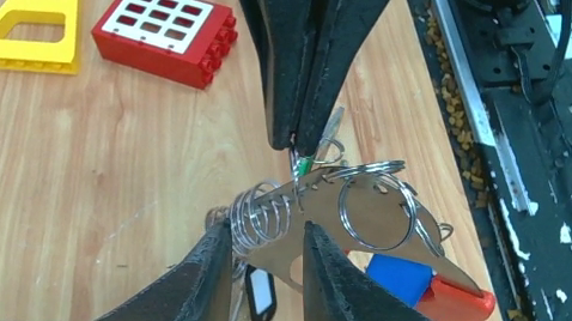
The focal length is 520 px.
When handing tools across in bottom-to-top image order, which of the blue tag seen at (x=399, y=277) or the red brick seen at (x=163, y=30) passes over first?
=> the blue tag
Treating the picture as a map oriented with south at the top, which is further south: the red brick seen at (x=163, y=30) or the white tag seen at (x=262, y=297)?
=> the red brick
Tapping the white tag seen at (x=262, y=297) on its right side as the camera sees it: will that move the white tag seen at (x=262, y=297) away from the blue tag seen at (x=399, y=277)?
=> yes
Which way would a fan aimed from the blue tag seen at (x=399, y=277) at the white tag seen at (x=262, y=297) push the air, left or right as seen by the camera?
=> left
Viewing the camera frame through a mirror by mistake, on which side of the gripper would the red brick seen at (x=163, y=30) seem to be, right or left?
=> right
